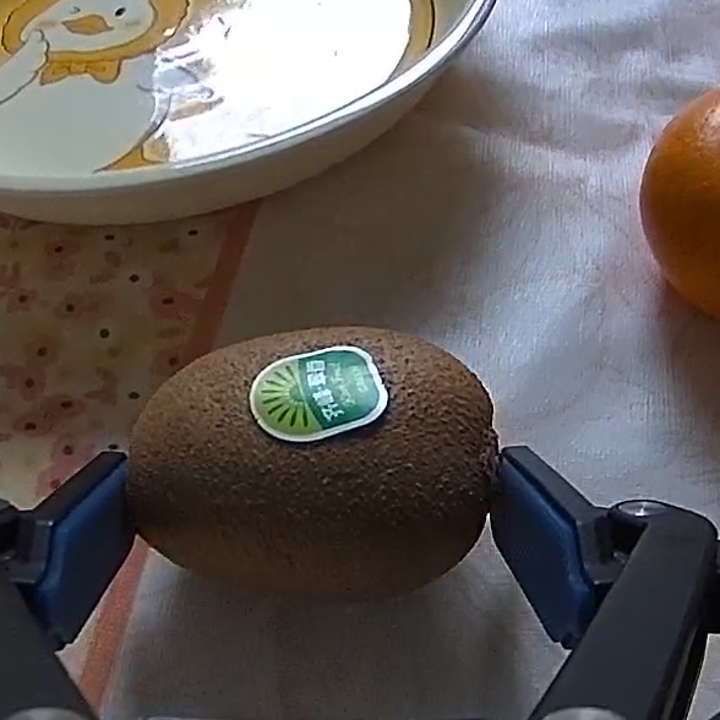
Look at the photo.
The physical width of the kiwi located at (356, 513) comes out to 5.5 cm.
Out of the kiwi located at (356, 513) and the bowl located at (152, 27), closest to the camera is the kiwi.
